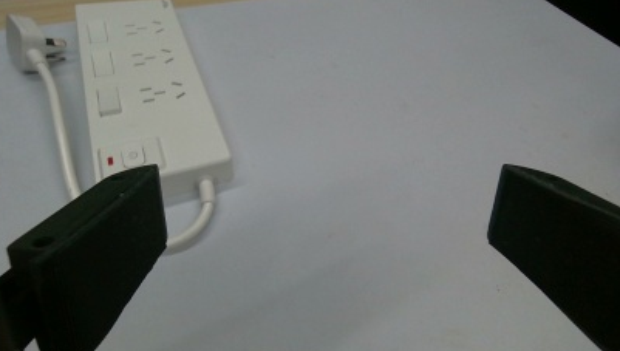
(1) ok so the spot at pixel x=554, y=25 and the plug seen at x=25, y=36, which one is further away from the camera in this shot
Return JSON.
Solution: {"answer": "spot at pixel x=554, y=25"}
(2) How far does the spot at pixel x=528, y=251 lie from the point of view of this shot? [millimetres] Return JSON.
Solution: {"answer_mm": 83}
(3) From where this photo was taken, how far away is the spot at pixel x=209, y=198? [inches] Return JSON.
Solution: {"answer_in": 8.7}
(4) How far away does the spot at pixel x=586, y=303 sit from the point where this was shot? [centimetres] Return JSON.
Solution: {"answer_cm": 7.1}
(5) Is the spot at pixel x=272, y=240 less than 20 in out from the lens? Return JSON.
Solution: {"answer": true}
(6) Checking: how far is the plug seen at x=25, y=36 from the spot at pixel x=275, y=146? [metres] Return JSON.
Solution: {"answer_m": 0.211}
